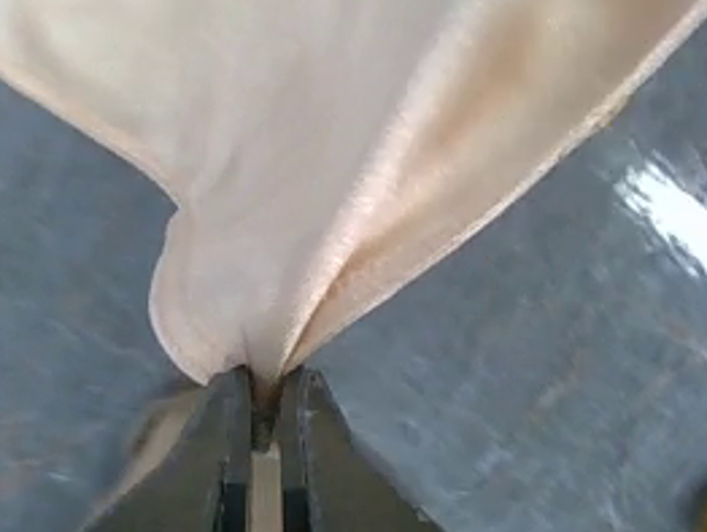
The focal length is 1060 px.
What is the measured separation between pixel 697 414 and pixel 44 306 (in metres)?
0.25

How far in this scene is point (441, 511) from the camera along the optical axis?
15.73 inches

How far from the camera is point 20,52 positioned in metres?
0.41

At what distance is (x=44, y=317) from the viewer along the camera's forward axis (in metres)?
0.41

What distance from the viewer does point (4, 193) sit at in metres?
0.41

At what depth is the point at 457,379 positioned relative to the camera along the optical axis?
15.64 inches

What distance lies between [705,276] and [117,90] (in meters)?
0.23

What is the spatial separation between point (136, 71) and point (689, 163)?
0.21 meters

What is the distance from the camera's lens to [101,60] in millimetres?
399

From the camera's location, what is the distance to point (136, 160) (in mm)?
408

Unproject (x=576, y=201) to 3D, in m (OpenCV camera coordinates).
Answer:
(0.080, -0.024, 0.390)

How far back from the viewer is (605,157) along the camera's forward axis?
1.274 feet

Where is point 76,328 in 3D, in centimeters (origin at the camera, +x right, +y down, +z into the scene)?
(-11.0, 2.5, 41.4)

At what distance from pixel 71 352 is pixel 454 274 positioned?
153 millimetres

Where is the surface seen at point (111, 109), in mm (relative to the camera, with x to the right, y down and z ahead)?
(-94, -61, 403)

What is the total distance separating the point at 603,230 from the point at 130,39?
0.619ft

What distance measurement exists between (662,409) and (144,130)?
21.8 cm

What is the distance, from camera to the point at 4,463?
0.42 m
